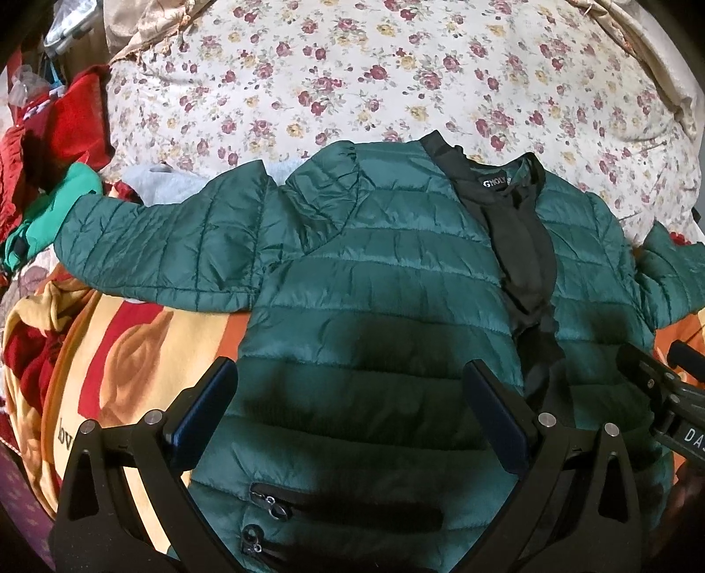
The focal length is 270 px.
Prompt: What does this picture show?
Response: A dark green quilted jacket is spread out in front of a flowered cloth, with colourful fabrics around it and black gripper fingers in the foreground.

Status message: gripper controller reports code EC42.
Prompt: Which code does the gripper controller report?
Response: EC42

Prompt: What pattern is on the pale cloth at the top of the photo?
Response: Small red and yellow flowers

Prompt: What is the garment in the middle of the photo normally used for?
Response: It is worn to keep the upper body warm.

Prompt: Could you figure out which of the surface at (273, 324) and the surface at (421, 106) is farther away?
Response: surface at (421, 106)

